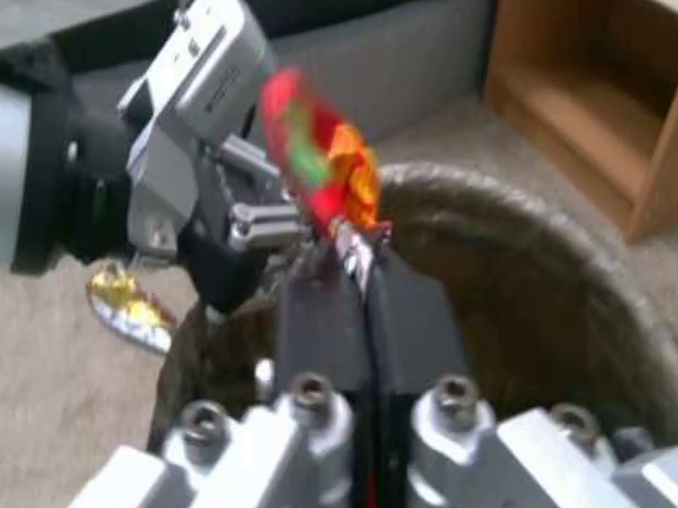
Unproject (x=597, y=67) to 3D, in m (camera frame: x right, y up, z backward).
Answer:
(0.537, 0.292, -1.139)

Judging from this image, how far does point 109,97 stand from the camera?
0.77m

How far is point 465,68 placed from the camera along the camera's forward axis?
1.11m

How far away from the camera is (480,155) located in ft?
3.39

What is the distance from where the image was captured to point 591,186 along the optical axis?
964 millimetres

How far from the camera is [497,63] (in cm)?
111.0

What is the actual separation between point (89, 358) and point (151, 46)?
0.36 meters

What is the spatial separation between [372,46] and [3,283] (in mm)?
663

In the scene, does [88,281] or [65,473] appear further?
[88,281]

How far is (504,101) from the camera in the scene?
3.623 ft

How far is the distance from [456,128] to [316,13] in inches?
14.06

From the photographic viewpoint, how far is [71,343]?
0.69m

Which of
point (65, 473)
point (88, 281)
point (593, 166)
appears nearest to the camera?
point (65, 473)

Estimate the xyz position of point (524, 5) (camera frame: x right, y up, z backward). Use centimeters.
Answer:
(36.4, 36.8, -106.9)

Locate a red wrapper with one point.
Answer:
(322,160)

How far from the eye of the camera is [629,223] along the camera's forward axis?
0.89 m

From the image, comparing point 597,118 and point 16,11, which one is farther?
point 597,118

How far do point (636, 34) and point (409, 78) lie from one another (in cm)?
50.6
